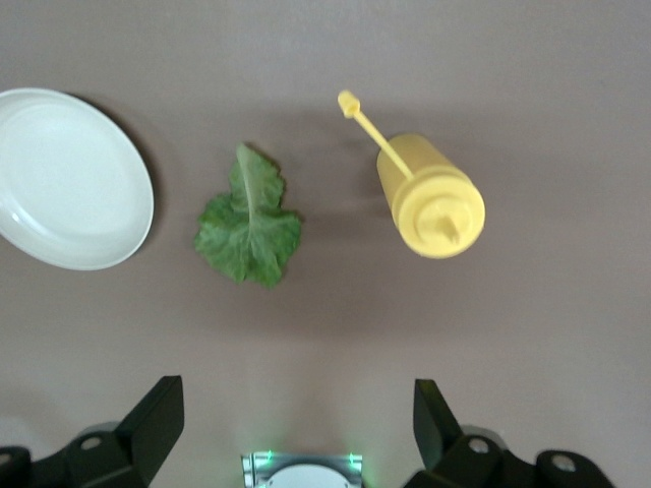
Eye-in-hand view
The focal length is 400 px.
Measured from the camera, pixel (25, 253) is 0.482 m away.
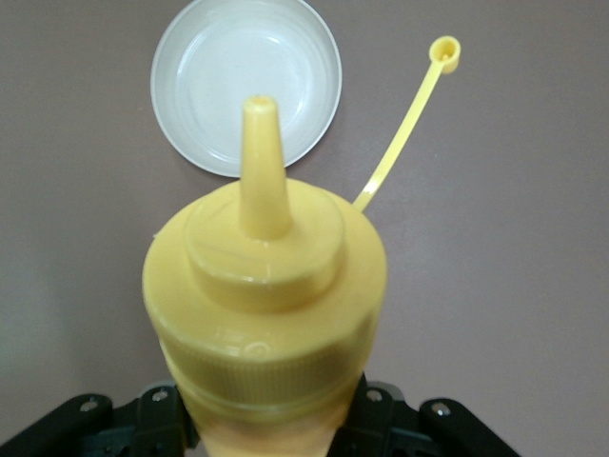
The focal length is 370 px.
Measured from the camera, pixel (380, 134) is 0.387 m away.
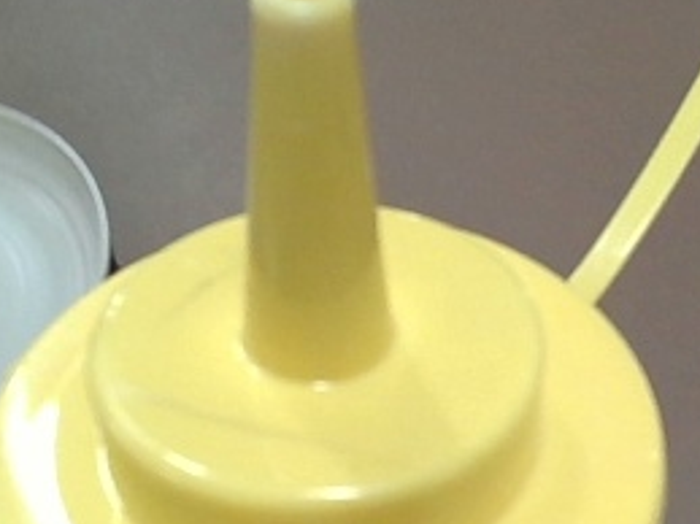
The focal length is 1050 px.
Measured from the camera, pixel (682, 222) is 0.411 m away.
